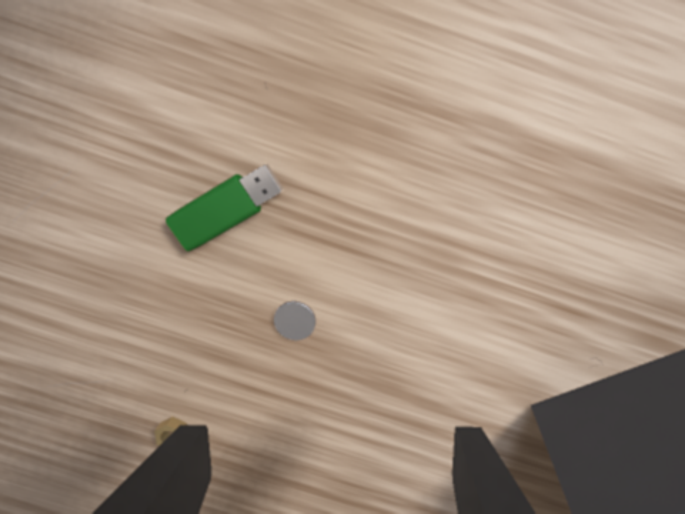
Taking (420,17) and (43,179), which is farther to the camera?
(43,179)

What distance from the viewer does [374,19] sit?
0.598 feet

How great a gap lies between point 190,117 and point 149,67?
2.2 centimetres

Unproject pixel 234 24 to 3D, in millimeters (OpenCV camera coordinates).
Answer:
(-38, -83, 189)

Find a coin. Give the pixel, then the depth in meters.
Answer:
(294, 320), 0.223 meters

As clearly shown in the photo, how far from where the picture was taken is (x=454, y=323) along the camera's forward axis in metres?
0.217

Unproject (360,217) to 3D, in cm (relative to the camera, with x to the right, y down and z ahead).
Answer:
(0.7, -1.6, 20.7)

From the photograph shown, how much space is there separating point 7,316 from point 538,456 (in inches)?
9.78

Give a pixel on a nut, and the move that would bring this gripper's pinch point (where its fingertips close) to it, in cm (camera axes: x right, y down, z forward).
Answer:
[167,427], offset (-7.7, 3.0, 11.4)

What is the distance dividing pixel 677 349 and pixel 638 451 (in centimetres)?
5.8

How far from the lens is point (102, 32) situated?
7.69 inches

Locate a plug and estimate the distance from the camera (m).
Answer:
(223,207), 0.204 m

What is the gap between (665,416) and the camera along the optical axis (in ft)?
0.601

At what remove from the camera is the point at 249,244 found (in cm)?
21.6

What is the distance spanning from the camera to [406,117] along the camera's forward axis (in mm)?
192

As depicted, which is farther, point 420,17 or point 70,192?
point 70,192

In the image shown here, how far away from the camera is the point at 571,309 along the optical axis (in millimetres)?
209

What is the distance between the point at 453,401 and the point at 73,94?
20.0cm

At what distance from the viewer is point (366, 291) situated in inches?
8.54
